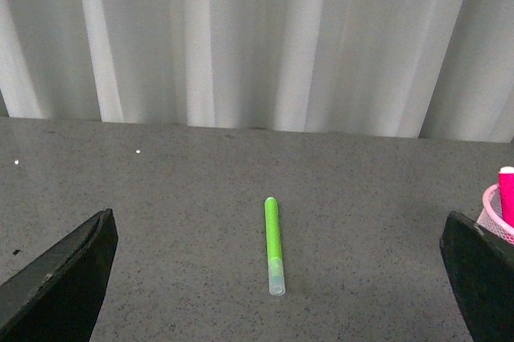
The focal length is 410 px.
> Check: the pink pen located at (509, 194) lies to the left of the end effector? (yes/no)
No
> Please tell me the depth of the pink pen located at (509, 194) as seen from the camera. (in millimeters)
364
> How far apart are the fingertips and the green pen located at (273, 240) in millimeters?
360
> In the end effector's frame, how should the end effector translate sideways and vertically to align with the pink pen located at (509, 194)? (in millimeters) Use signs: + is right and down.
[238, 154]
